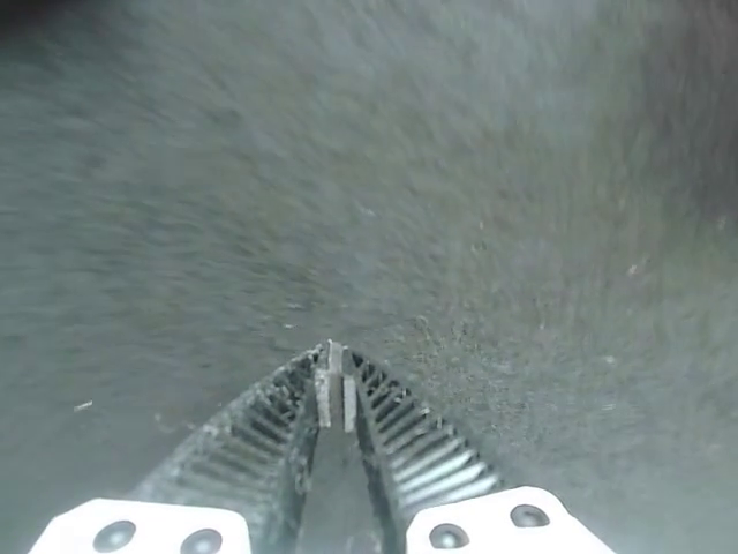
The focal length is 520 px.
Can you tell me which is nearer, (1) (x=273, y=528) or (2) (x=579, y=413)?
(1) (x=273, y=528)

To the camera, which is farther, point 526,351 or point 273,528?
point 526,351

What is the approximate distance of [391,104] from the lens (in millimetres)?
143

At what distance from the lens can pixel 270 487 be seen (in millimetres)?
85

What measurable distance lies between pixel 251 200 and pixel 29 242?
0.187ft

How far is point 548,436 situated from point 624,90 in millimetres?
102

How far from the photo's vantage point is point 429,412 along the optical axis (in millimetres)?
102

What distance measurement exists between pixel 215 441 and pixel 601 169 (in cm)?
12.6

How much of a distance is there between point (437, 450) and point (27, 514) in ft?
0.386

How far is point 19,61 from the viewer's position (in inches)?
5.16

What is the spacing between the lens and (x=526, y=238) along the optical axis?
14.9 cm

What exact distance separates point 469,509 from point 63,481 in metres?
0.116

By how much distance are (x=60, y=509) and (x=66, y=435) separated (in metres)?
0.020

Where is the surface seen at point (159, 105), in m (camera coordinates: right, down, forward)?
(-0.052, -0.042, 0.136)

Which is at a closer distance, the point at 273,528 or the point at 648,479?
the point at 273,528

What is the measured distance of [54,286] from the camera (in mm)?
135

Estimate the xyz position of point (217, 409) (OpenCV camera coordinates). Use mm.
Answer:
(-40, 38, 143)

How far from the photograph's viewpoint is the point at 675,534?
0.162 metres

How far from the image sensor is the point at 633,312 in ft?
0.509

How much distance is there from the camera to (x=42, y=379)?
0.137 meters

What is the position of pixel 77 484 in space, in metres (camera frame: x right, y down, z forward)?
(-0.076, 0.057, 0.140)
